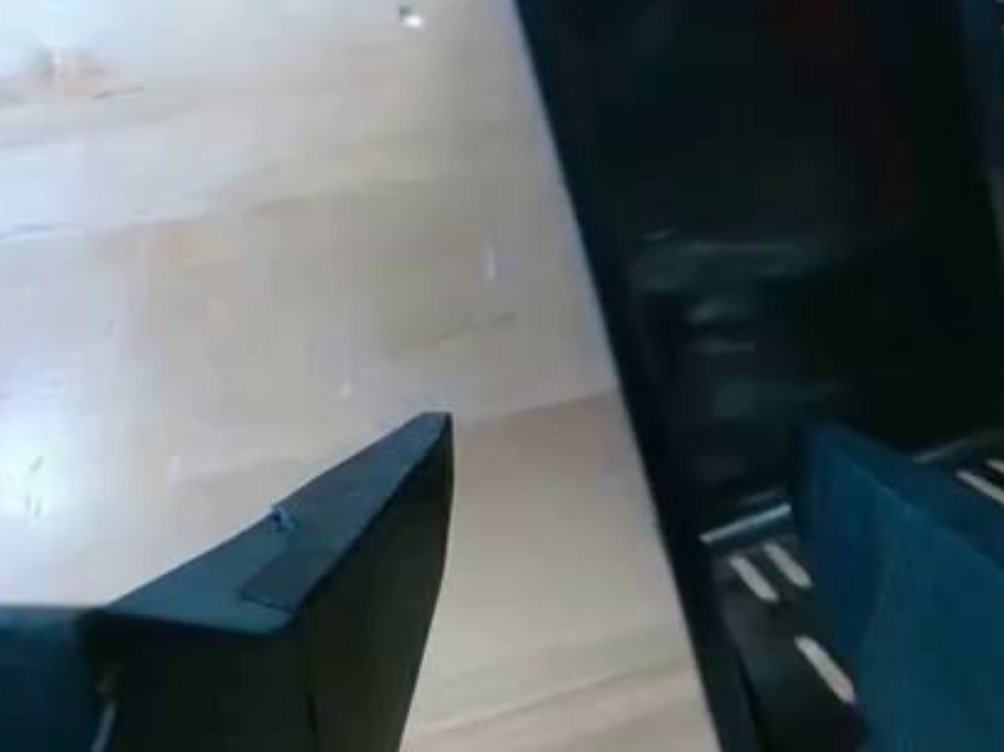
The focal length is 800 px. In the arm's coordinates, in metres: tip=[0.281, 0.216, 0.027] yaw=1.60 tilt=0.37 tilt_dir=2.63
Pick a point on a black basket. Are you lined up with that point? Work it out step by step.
Black basket: at (943, 87)
Where the gripper would land: (574, 408)
Offset right in the picture ≈ 0.075 m
Offset up in the picture ≈ 0.062 m
Picture right, in the arm's axes = (cos(yaw), sin(yaw)) = (cos(1.60), sin(1.60)) = (-0.029, 1.000)
Picture up, in the arm's axes = (-sin(yaw), cos(yaw)) = (-1.000, -0.029)
Move = offset right × picture right + offset up × picture up = 0.075 × (-0.029, 1.000) + 0.062 × (-1.000, -0.029) = (-0.064, 0.073) m
Target = tip + move = (0.281, 0.216) + (-0.064, 0.073) = (0.217, 0.289) m
Length of the move = √((-0.064)² + 0.073²) = 0.097 m
Lined up (within 0.02 m)? 0.097 ≥ 0.02, so no
